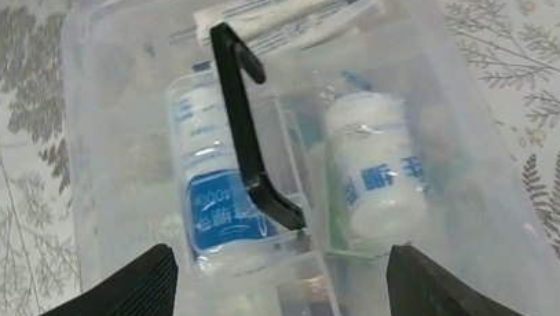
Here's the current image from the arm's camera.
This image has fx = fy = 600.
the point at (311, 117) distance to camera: 24.9 cm
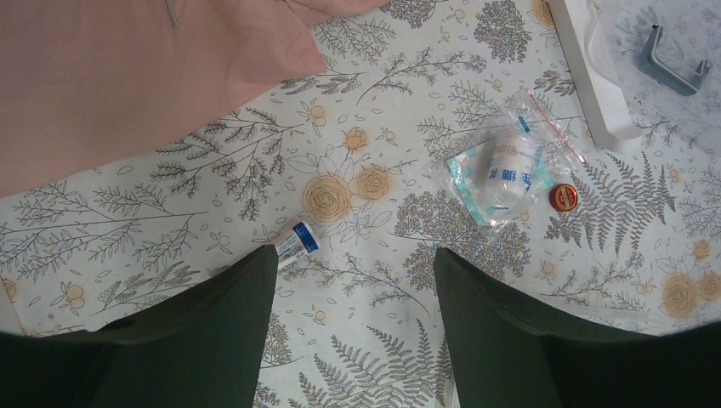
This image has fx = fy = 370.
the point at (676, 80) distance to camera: 37.4 cm
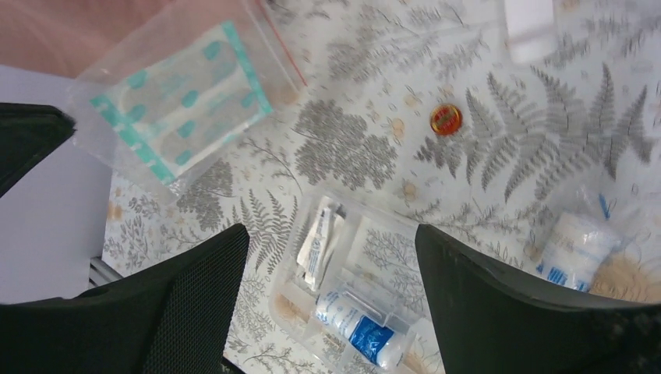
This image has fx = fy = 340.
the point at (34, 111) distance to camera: 15.5 cm
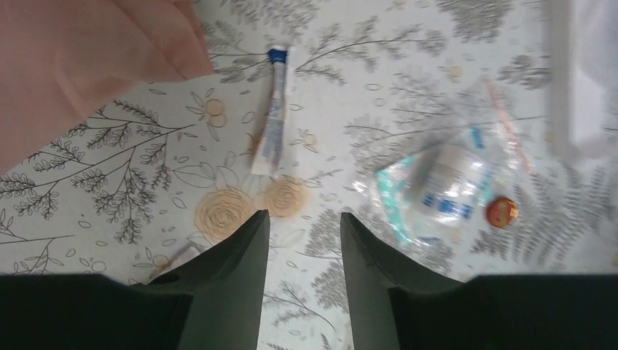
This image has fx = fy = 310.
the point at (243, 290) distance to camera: 8.9 cm
